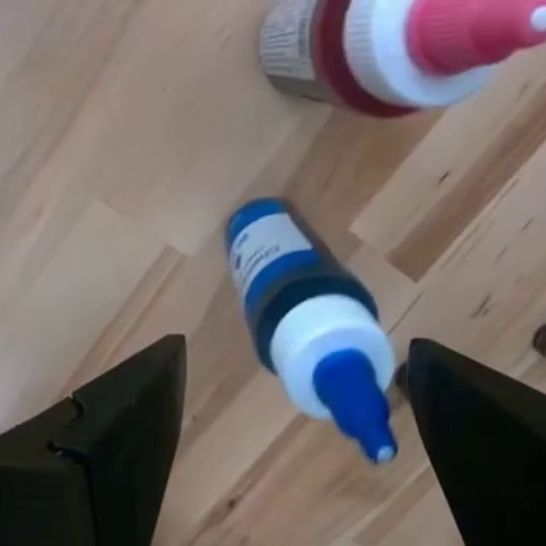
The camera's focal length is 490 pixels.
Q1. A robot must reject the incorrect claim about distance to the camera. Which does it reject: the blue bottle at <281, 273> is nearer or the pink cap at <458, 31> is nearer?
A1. the blue bottle is nearer

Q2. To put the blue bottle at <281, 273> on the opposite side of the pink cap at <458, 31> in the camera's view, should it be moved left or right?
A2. right

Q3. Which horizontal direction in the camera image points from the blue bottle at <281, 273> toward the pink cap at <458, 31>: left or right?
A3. right

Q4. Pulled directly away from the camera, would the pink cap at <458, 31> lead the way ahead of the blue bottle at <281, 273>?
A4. no

